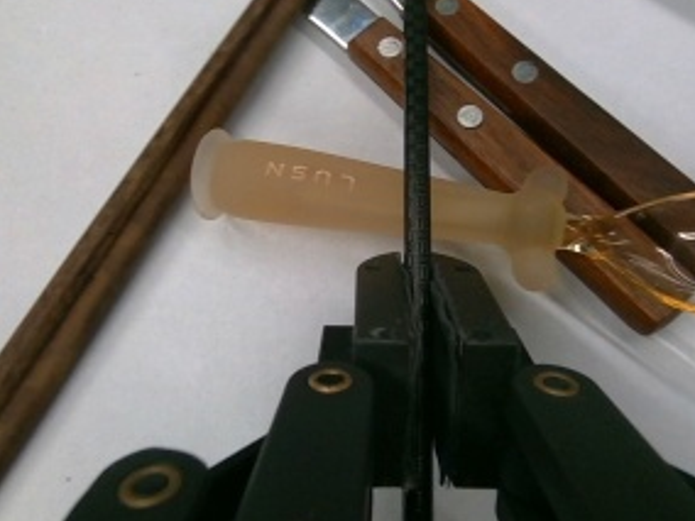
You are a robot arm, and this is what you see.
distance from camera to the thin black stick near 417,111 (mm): 102
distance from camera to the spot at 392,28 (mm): 132
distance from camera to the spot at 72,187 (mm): 135
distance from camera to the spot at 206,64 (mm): 136
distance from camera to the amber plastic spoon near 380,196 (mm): 94
